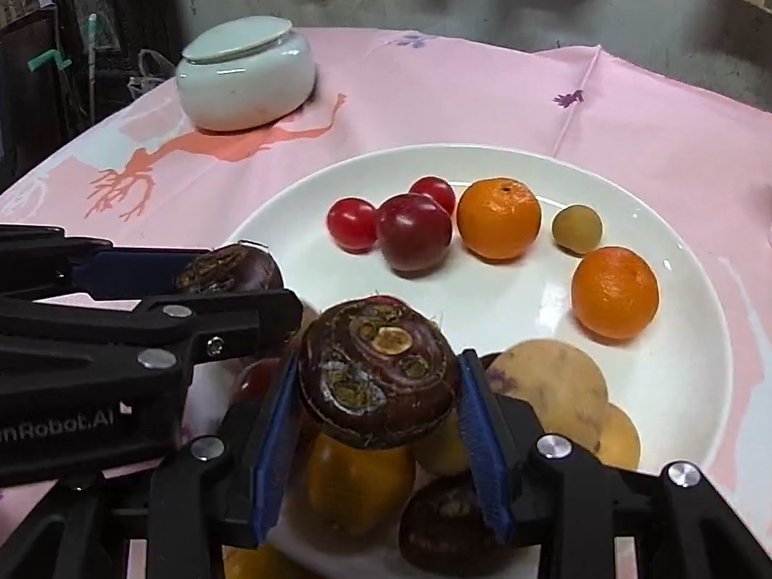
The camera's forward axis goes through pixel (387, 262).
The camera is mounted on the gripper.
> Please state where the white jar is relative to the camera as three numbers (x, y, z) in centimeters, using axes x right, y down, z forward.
(-11.7, -15.5, 35.6)
